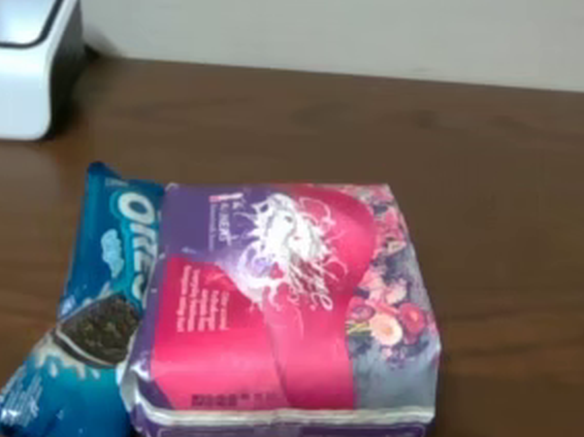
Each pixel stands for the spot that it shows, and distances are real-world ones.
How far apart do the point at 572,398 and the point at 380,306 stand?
0.111 metres

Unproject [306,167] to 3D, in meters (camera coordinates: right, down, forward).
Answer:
(0.010, -0.036, 0.463)

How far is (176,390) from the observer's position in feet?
0.820

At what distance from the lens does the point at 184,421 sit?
0.846 feet

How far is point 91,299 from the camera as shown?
306 millimetres

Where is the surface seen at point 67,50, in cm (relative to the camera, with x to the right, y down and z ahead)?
(-16.6, -12.5, 48.4)

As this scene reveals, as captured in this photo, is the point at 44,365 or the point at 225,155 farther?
the point at 225,155

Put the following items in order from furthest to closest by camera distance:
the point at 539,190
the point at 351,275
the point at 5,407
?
the point at 539,190 → the point at 351,275 → the point at 5,407

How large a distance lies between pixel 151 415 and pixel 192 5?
0.408 m

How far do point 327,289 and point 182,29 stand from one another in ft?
1.257

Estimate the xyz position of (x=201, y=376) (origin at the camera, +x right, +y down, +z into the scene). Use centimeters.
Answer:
(-3.3, 5.7, 24.9)

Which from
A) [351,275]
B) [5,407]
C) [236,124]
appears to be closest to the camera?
[5,407]

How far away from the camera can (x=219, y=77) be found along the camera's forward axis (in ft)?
1.888

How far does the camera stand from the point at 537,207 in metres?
0.439

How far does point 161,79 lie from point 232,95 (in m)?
0.068

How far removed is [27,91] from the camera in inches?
17.50

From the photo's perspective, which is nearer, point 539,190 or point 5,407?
point 5,407

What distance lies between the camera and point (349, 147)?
1.604 ft

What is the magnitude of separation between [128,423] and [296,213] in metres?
0.114

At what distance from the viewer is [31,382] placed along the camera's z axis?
0.848 ft

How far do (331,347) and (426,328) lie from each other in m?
0.038

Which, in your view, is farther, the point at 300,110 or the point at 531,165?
the point at 300,110

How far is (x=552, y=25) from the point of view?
564mm
